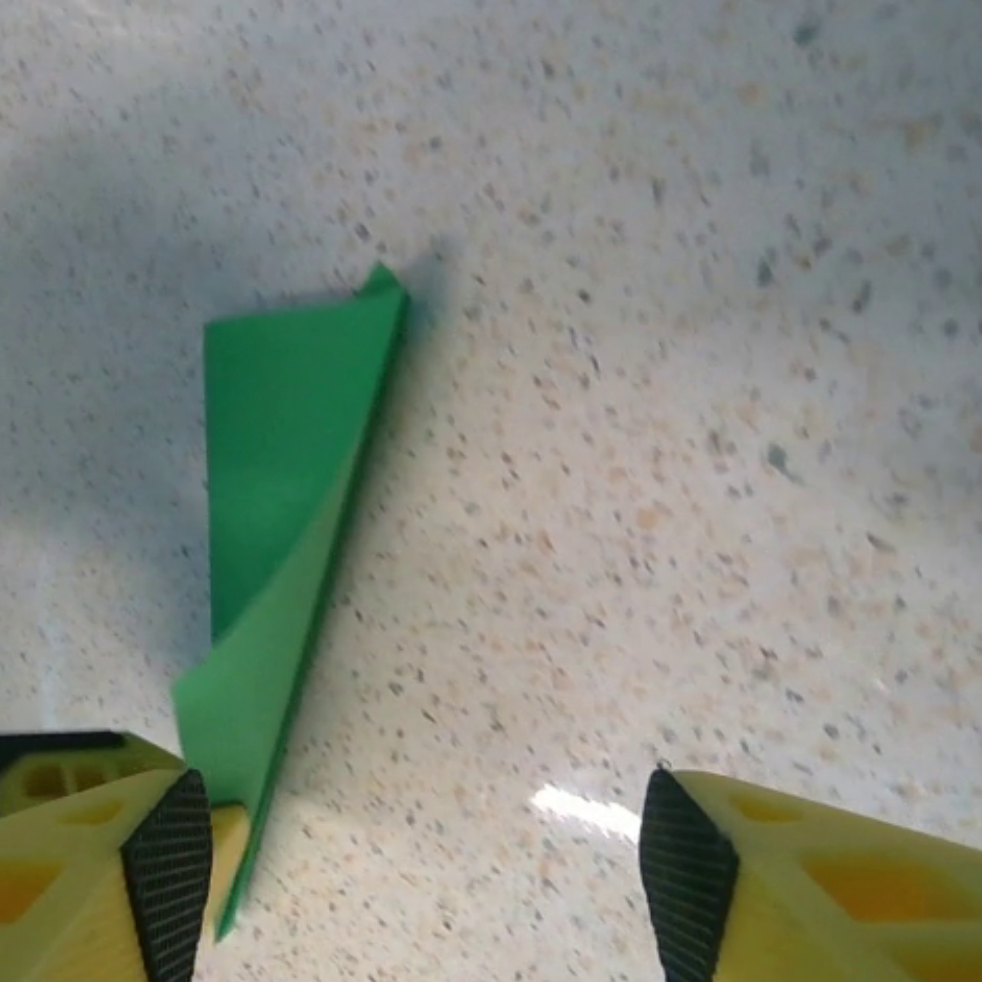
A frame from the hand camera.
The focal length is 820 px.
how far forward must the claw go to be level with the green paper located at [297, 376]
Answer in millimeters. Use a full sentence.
Along where the gripper points, the separation between its tips and the green paper located at [297, 376] is 143 millimeters.

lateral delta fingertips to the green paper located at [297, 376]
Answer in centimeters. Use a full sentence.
The left/right displacement of the green paper located at [297, 376] relative to the tool tip is 3.3 centimeters left.

